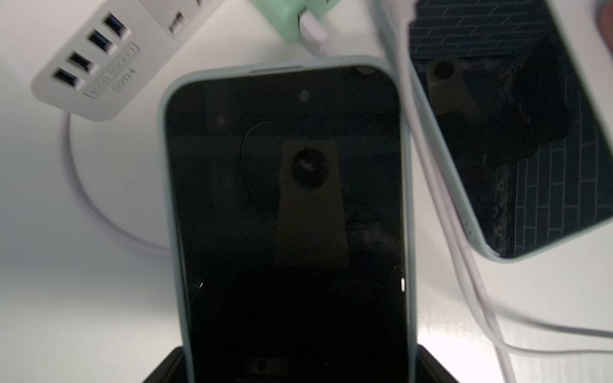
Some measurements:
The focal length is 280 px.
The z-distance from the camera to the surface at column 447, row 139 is 13 cm.
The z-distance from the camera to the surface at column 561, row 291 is 13 cm.
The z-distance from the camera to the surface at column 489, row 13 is 13 cm.
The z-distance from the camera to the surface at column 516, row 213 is 12 cm.
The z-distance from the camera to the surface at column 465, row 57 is 13 cm.
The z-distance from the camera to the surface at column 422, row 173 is 14 cm.
